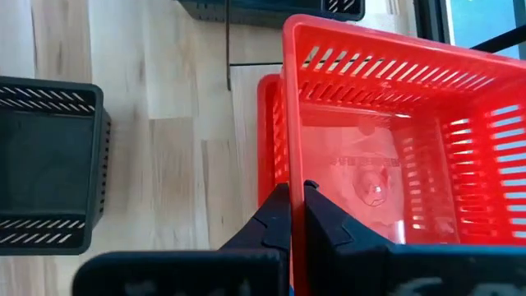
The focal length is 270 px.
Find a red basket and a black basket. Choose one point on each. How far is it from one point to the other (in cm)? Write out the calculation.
Red basket: pixel (373, 81), depth ≈ 16.3 cm
Black basket: pixel (55, 124), depth ≈ 21.8 cm
Gap across the image ≈ 24.2 cm
Depth gap = 21.8 - 16.3 = 5.5 cm
Total distance = sqrt(gap across the image^2 + depth gap^2) = sqrt(24.2^2 + 5.5^2) = 24.8 cm
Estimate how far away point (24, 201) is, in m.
0.213
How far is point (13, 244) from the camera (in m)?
0.173
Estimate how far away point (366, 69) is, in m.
0.150
